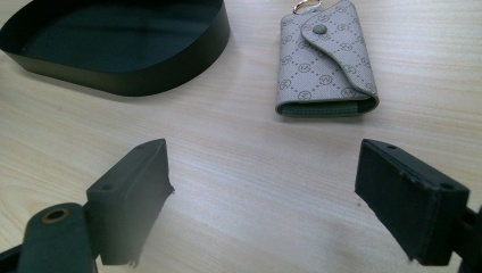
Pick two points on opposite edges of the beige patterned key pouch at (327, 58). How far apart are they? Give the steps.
Physical span ~ 6.0 cm
Edge pixels: (281, 58), (368, 58)
Apparent span = 368 - 281 = 87 px
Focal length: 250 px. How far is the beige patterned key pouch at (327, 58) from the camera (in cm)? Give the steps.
Depth = focal length * physical span / apparent span = 250 * 6.0 / 87 = 17.2 cm
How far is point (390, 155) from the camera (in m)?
0.08
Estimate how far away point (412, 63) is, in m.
0.19
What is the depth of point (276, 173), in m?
0.16
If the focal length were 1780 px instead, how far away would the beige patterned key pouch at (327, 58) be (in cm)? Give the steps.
Depth = focal length * physical span / apparent span = 1780 * 6.0 / 87 = 122.8 cm
